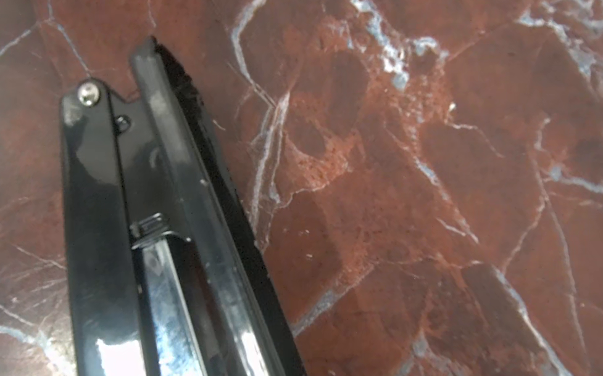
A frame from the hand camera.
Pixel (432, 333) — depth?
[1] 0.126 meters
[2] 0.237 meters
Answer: [1] 0.126 meters
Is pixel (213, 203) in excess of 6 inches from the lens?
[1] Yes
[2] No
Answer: [2] No
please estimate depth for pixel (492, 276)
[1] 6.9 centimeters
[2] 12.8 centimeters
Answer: [2] 12.8 centimeters
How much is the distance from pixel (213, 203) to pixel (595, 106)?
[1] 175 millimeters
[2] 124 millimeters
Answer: [2] 124 millimeters
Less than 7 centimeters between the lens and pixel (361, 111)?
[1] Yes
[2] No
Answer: [2] No
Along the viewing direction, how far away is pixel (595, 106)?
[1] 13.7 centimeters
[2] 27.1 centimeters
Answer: [1] 13.7 centimeters
